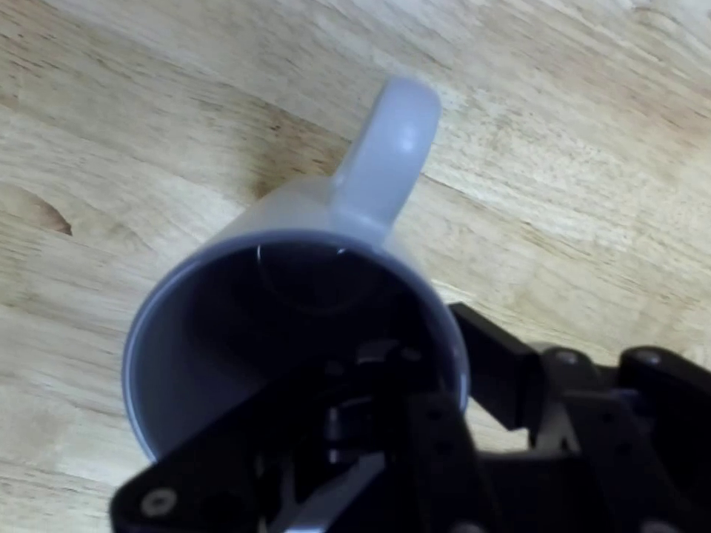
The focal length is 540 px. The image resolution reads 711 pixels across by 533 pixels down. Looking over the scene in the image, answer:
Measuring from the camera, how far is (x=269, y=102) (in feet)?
0.867

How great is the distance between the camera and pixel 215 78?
0.257 metres

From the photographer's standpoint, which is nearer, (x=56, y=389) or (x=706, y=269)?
(x=56, y=389)

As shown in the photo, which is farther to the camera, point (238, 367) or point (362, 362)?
point (238, 367)

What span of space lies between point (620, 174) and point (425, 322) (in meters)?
0.216

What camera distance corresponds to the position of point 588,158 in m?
0.300

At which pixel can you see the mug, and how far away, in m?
[300, 295], 0.250 m

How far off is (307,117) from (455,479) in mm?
220

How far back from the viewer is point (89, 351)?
0.300m

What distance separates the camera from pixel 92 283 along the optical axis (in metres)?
0.286

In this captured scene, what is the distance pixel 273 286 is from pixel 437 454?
167mm

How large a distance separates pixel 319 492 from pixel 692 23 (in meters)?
0.297

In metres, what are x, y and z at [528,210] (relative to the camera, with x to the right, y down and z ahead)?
(0.096, -0.031, 0.306)

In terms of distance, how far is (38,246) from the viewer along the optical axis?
10.79 inches

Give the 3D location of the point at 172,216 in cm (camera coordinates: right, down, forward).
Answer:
(-9.5, -2.6, 27.8)

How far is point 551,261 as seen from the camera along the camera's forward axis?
32.1 centimetres

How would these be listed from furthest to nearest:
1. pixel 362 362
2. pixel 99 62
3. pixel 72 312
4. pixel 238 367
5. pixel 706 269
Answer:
1. pixel 706 269
2. pixel 72 312
3. pixel 99 62
4. pixel 238 367
5. pixel 362 362

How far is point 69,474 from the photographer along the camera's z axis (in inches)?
12.99
